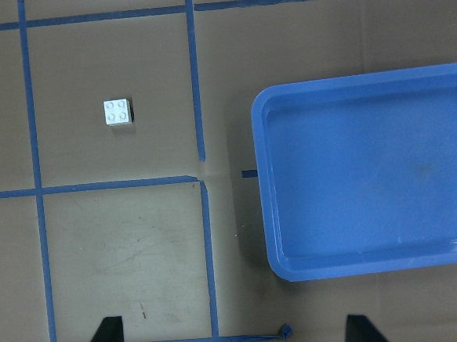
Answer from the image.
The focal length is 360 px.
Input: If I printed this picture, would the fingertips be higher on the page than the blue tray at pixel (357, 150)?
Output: No.
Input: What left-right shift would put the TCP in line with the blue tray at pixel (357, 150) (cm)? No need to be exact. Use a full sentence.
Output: The lateral move that lines the hand up with the blue tray at pixel (357, 150) is 20 centimetres to the right.
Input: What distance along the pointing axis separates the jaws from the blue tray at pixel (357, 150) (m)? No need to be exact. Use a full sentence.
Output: Moving straight along its axis, the tool tip reaches the level of the blue tray at pixel (357, 150) after 0.37 metres.
